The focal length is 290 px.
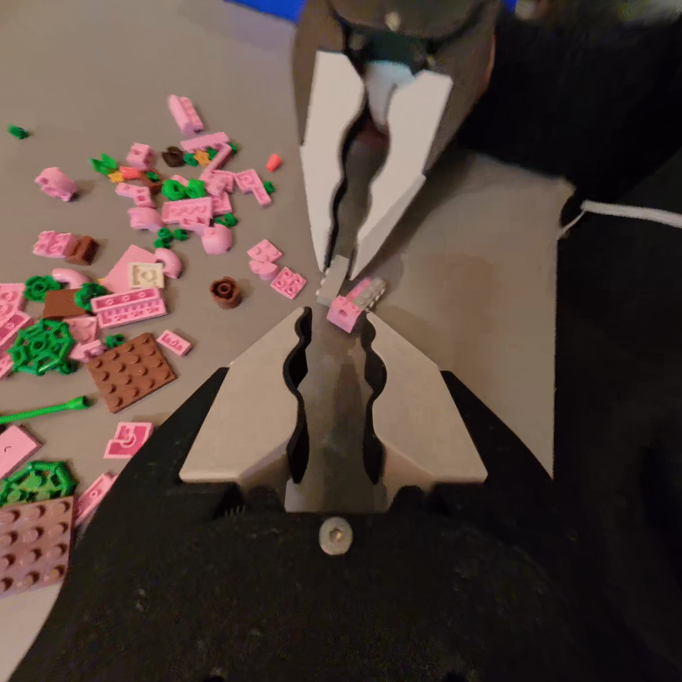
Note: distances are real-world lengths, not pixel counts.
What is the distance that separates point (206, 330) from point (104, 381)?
5.4cm

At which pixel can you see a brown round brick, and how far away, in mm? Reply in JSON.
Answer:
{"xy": [226, 292], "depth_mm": 165}

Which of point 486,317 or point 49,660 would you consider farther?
point 486,317

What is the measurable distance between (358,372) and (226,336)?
8.0 centimetres

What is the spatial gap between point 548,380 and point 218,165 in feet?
0.884

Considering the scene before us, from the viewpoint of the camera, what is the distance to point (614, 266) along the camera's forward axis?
0.618ft

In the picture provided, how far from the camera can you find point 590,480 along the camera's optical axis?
0.518ft

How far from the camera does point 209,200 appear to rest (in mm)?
189

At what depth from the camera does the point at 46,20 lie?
24.7 centimetres

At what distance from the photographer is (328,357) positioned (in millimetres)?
170

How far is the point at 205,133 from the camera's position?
0.732 feet

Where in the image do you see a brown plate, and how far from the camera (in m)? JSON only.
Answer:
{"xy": [131, 371], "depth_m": 0.149}

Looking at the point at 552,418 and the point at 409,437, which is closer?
the point at 409,437

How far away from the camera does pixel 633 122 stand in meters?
0.218

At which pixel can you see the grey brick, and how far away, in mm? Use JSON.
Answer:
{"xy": [334, 282], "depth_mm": 163}

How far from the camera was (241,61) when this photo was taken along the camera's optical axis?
26.1 cm

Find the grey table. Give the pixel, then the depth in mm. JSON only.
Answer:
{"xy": [461, 295], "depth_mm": 199}

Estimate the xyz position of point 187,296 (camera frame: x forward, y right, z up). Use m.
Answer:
(0.172, -0.092, 0.027)

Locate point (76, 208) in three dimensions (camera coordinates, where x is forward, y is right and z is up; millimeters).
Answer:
(183, -170, 85)

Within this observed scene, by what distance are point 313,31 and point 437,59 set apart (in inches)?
2.37

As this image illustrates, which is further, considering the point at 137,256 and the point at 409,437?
the point at 137,256
